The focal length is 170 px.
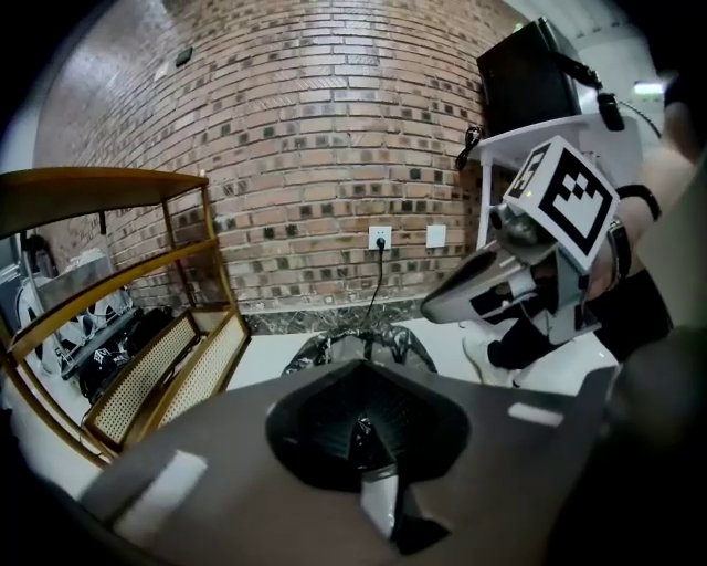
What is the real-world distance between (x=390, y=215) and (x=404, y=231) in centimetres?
8.8

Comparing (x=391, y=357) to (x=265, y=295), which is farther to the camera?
(x=265, y=295)

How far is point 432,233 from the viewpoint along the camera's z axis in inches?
25.25

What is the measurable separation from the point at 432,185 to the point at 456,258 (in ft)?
1.13

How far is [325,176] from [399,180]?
10.51 inches

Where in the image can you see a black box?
(531,79)

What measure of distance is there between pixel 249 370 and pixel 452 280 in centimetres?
70.3

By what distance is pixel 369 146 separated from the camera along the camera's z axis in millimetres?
492

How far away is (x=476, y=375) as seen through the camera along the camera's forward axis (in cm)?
44.6

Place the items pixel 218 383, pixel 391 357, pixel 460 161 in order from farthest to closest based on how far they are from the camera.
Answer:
pixel 460 161, pixel 218 383, pixel 391 357

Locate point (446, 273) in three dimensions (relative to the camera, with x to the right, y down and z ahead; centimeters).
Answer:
(42.0, -3.1, 72.3)

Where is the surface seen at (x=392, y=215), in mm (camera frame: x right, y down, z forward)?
(136, -247, 598)

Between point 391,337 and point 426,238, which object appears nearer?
point 391,337

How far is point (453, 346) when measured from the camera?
0.59 meters

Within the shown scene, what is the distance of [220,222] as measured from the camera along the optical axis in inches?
20.42

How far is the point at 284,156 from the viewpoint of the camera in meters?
0.47

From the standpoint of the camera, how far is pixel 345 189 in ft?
1.78

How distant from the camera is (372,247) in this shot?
0.63 m
